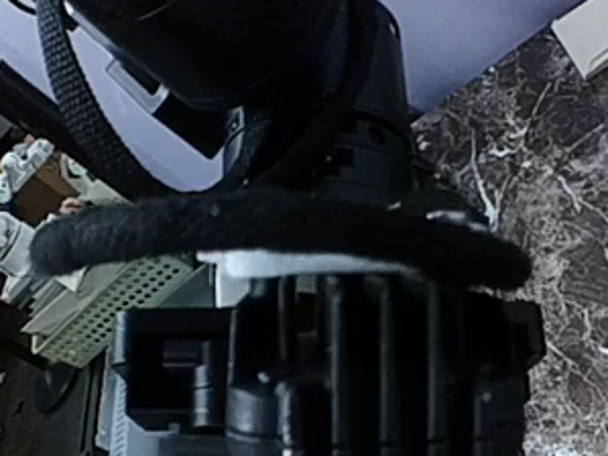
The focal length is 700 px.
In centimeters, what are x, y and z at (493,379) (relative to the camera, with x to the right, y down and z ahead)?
(2.1, 1.7, 7.4)

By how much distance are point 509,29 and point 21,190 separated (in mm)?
1041

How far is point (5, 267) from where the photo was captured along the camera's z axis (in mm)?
1290

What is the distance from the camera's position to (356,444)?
73mm

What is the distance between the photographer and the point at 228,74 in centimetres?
16.9

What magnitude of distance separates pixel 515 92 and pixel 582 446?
369 mm

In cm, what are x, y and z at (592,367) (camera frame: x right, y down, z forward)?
(19.0, 9.3, 42.8)

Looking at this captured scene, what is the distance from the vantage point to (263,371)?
78mm

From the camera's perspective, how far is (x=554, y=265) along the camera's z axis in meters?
0.50

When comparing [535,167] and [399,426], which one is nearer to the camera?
[399,426]

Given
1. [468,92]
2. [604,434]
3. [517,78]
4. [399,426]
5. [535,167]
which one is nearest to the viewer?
[399,426]

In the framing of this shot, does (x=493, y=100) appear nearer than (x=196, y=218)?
No

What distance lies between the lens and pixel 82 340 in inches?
37.08

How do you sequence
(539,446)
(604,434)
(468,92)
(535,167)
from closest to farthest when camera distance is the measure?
(604,434) < (539,446) < (535,167) < (468,92)

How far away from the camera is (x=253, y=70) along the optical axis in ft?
0.56

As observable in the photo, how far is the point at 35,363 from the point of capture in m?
3.22

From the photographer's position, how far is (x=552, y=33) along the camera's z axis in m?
0.66

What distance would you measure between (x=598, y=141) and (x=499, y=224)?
0.11 m

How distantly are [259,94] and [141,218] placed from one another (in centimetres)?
10.5

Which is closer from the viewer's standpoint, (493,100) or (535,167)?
(535,167)

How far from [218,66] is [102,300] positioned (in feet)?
2.54

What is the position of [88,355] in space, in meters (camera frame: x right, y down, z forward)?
(-0.313, 0.179, 0.966)
